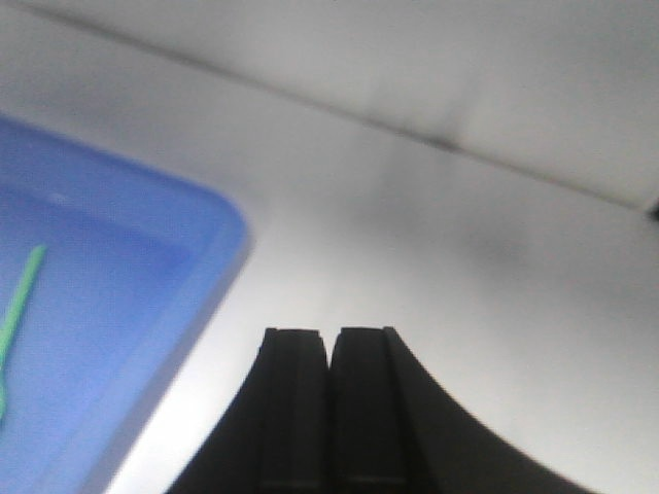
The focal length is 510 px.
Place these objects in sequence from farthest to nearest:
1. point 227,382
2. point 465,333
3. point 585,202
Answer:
point 585,202 > point 465,333 > point 227,382

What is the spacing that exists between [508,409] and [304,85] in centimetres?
30.3

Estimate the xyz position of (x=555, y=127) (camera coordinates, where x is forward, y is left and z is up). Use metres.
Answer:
(0.397, -0.175, 0.080)

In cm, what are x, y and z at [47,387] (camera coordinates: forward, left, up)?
(22.0, 12.0, -6.7)

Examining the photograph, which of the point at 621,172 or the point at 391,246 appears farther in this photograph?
the point at 621,172

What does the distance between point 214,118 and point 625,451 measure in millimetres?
336

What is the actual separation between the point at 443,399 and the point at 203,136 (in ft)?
1.071

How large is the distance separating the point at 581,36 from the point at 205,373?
32.8 centimetres

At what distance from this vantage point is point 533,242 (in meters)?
0.356

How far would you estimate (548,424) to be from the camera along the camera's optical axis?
0.839 ft

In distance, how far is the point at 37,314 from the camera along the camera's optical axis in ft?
0.804

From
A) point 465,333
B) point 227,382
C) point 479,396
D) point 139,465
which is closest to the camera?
point 139,465

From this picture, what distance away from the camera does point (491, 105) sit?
402 mm

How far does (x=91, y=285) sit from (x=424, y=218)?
0.212 meters

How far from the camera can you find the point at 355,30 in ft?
1.303

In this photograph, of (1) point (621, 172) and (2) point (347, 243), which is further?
(1) point (621, 172)

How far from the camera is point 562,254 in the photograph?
35.1 cm

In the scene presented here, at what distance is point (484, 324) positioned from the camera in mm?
294

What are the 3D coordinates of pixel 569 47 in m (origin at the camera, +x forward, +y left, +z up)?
(0.361, -0.169, 0.129)

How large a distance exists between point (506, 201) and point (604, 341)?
0.124 meters

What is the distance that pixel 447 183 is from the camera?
1.272 feet

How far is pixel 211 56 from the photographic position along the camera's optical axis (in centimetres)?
44.9

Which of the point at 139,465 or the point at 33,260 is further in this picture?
the point at 33,260
